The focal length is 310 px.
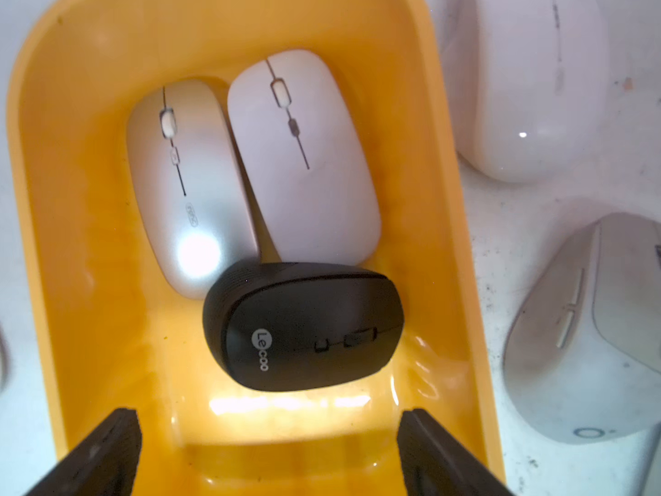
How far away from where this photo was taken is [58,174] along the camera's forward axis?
124 millimetres

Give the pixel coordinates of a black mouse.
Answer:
(302, 326)

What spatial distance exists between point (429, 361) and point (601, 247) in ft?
0.310

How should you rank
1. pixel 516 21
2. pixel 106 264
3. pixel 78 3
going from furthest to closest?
pixel 516 21 > pixel 106 264 > pixel 78 3

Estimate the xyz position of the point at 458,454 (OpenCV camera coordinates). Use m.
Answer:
(0.030, 0.047, 0.081)

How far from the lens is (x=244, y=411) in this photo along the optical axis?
0.565 feet

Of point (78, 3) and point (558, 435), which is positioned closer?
point (78, 3)

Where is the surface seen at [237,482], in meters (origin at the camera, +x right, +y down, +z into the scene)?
(-0.053, 0.123, 0.164)

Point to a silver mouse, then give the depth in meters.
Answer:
(183,183), 0.146 meters

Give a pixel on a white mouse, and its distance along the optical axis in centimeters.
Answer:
[302, 159], 15.6 centimeters

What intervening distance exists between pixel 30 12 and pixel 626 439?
42.3 centimetres

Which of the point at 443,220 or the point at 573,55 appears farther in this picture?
the point at 573,55

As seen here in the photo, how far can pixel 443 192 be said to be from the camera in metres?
0.121

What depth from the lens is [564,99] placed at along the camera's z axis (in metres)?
0.166

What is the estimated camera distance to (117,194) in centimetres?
15.9

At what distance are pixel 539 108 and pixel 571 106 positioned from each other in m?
0.015

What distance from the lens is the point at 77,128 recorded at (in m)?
0.134

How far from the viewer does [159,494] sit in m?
0.142

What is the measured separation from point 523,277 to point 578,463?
99 millimetres

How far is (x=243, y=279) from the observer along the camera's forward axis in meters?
0.141
